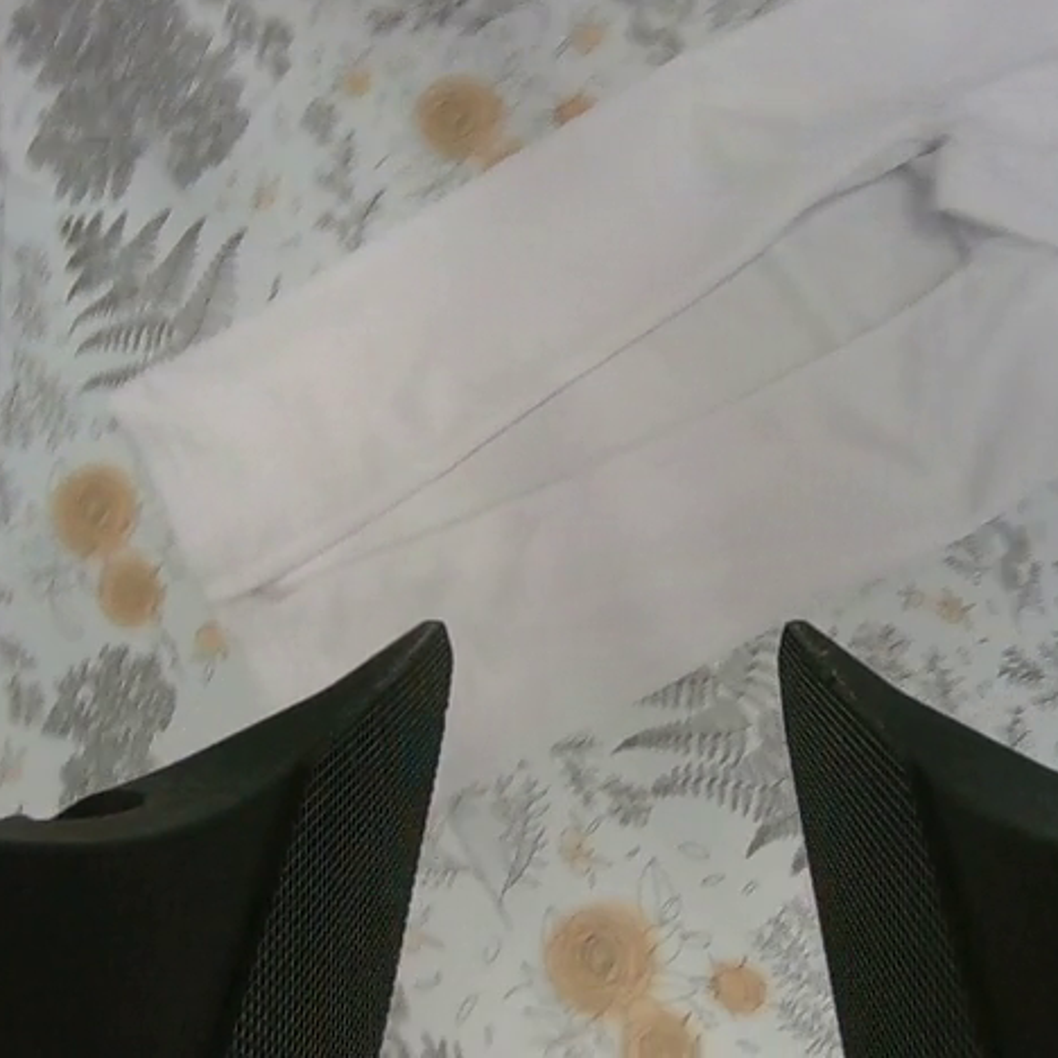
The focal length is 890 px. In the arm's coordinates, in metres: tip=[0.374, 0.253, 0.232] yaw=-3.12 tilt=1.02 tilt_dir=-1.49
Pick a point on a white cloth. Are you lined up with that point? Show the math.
White cloth: pixel (401, 448)
Going straight down, the gripper lands at: (668, 649)
Gap right in the picture ~ -0.114 m
Gap up in the picture ~ 0.084 m
Picture right, in the arm's axes = (cos(yaw), sin(yaw)) = (cos(-3.12), sin(-3.12)) = (-1.000, -0.022)
Picture up, in the arm's axes = (-sin(yaw), cos(yaw)) = (0.022, -1.000)
Move = gap right * picture right + gap up * picture up = -0.114 * (-1.000, -0.022) + 0.084 * (0.022, -1.000) = (0.116, -0.081) m
Goal = tip + move = (0.374, 0.253) + (0.116, -0.081) = (0.490, 0.172) m
Distance to move = sqrt(0.116**2 + (-0.081)**2) = 0.141 m
Lined up (within 0.02 m)? 0.141 >= 0.02, so no
